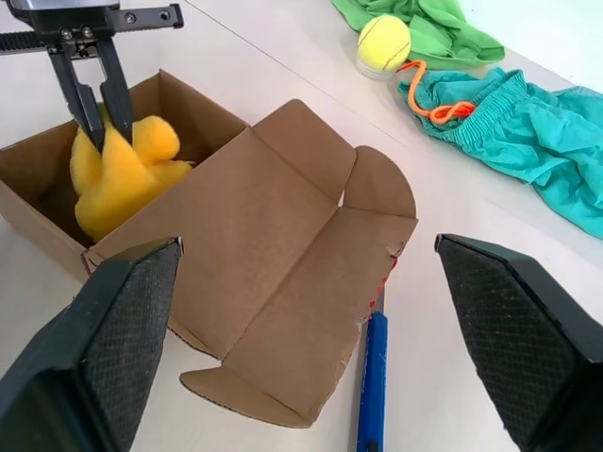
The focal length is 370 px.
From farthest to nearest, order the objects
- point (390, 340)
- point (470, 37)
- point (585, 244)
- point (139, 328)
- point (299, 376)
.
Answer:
1. point (470, 37)
2. point (585, 244)
3. point (390, 340)
4. point (299, 376)
5. point (139, 328)

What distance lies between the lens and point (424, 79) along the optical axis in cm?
46.2

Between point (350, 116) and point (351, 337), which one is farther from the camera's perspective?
point (350, 116)

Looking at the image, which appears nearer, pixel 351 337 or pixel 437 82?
pixel 351 337

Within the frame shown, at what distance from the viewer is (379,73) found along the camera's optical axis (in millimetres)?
477

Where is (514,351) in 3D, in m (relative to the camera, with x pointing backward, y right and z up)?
(-0.070, 0.040, -0.024)

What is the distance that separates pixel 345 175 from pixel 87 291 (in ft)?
0.808

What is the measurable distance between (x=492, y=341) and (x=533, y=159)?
1.407ft

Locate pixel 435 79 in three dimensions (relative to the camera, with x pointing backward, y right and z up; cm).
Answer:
(-47.7, 17.1, 18.7)

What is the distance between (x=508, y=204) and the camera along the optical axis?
1.315ft

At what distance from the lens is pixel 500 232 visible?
14.67 inches

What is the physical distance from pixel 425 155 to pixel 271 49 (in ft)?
0.760

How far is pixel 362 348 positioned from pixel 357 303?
5.2 cm

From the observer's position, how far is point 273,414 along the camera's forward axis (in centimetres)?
18.0

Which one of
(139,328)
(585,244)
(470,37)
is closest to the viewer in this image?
(139,328)

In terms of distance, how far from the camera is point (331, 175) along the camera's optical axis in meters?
0.295

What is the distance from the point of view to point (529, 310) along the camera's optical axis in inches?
2.61

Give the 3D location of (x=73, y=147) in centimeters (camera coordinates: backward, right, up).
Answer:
(-23.4, -14.6, 5.0)

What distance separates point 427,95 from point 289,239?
305 millimetres

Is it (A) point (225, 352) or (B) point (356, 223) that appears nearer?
(A) point (225, 352)

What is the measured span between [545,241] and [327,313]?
0.281 metres

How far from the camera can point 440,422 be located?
0.246 meters

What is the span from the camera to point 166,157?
0.833 ft
